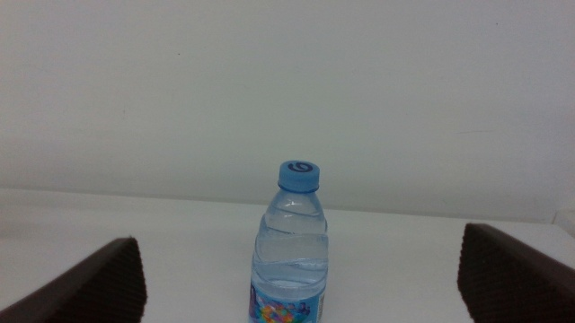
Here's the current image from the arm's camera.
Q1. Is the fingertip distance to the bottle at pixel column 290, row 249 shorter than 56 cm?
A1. yes

